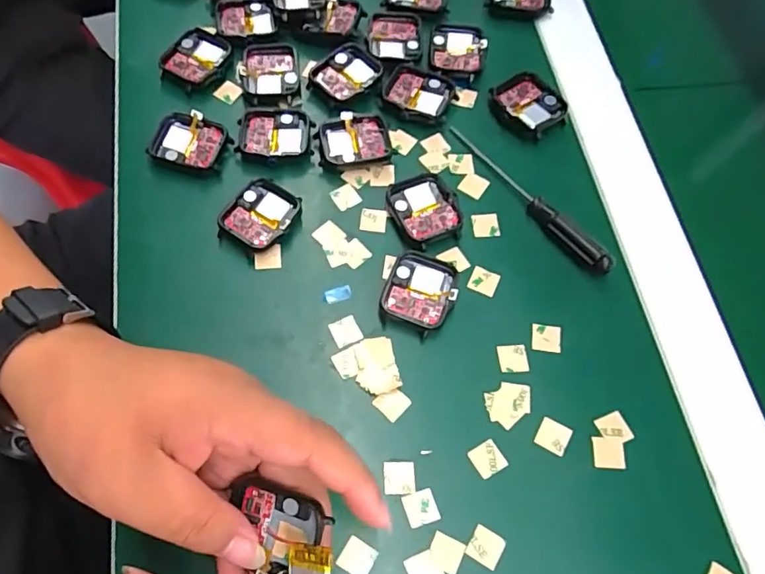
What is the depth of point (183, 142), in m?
0.318
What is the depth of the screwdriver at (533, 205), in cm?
31.1
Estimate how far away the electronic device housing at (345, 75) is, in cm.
34.1
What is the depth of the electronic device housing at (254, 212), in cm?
30.7
